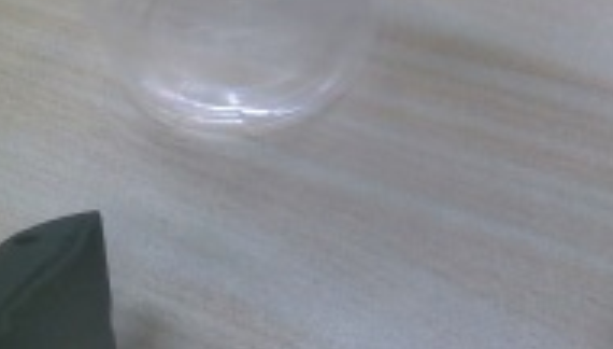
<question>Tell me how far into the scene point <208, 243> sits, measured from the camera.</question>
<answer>113 mm</answer>
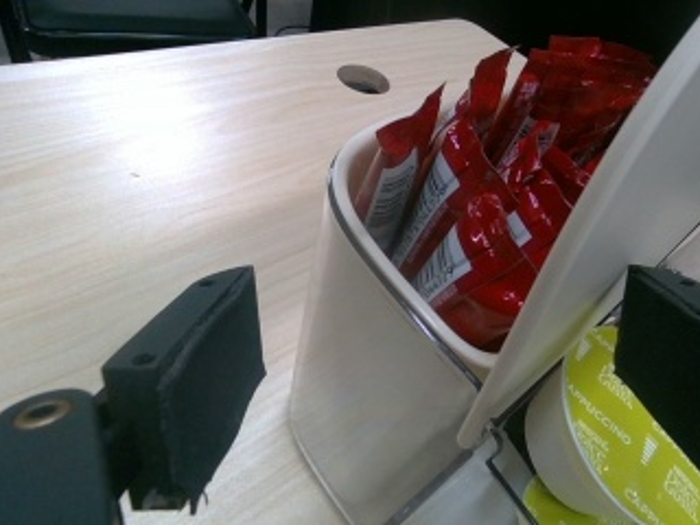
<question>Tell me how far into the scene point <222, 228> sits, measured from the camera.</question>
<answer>282 mm</answer>
